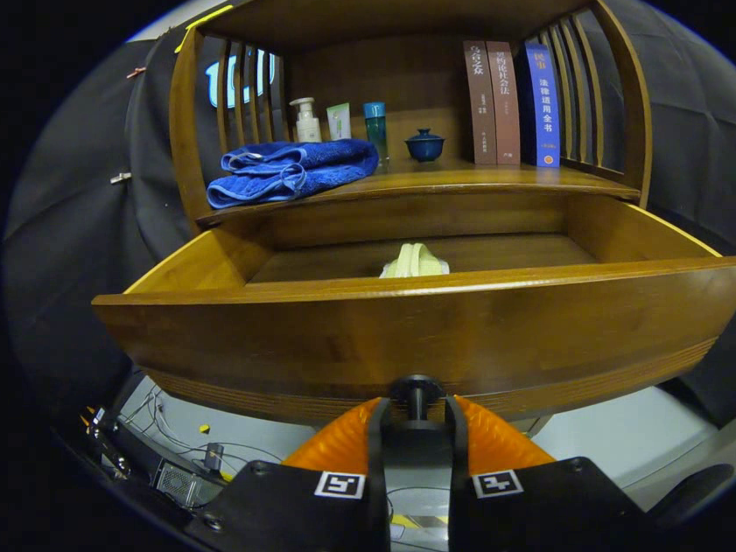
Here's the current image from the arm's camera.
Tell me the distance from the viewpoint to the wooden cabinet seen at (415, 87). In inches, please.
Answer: The wooden cabinet seen at (415, 87) sits about 18.0 inches away.
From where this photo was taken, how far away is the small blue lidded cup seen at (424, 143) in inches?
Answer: Estimated at 16.5 inches.
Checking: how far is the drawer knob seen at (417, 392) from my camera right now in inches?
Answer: Estimated at 5.1 inches.
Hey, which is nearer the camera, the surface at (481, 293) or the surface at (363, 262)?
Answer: The surface at (481, 293), I think.
